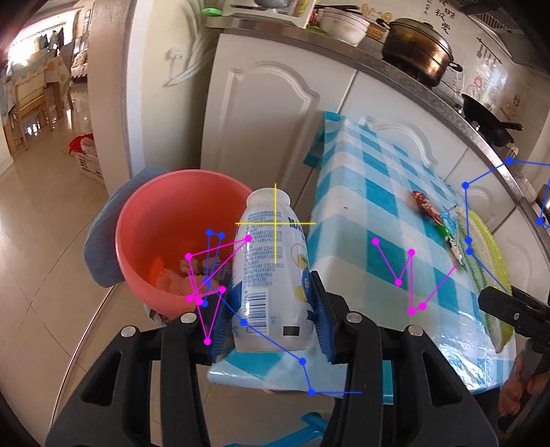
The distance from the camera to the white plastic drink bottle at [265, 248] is 0.102 meters.
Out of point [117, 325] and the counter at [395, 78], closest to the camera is the counter at [395, 78].
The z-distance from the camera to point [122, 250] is 0.193 meters.
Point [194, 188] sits 0.332 meters from the camera.
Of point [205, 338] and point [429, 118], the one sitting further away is point [429, 118].
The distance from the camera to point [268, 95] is 0.524 meters.
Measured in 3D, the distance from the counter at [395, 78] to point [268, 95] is 0.356 meters.
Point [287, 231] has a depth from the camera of 0.110 meters.
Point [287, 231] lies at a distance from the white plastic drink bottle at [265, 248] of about 0.016 meters.
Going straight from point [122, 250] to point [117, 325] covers 0.575 meters.
